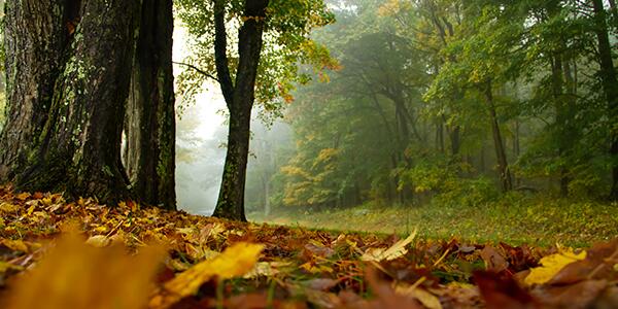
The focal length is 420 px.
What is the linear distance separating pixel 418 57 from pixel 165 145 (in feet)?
56.7

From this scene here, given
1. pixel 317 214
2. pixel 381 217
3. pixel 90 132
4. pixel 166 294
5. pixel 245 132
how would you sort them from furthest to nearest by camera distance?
pixel 317 214
pixel 381 217
pixel 245 132
pixel 90 132
pixel 166 294

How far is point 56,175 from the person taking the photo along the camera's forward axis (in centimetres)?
344

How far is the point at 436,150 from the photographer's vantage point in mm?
20094

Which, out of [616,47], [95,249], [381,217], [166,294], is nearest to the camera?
[95,249]

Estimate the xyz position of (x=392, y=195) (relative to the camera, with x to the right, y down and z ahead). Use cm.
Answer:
(492, 238, 2489)

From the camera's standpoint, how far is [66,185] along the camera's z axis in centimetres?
341

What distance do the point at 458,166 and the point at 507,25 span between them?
7.97 m

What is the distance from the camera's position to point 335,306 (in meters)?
0.58

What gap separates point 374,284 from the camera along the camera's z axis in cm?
37

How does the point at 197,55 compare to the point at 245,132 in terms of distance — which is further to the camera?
the point at 197,55

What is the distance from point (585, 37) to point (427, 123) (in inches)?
586

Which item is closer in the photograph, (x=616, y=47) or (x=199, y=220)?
(x=199, y=220)

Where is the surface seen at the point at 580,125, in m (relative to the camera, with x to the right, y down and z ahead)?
(7.09, -0.77, 11.09)

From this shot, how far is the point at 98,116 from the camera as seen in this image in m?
3.61

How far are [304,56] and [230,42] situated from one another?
7.83ft

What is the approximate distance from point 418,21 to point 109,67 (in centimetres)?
1818

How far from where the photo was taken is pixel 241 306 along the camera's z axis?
17.1 inches

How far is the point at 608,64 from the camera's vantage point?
10750mm

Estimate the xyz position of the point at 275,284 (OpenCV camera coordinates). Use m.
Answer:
(-0.06, 0.23, 0.77)

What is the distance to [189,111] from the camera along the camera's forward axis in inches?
1645

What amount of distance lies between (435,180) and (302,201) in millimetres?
13121

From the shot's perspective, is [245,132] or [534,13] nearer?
[245,132]
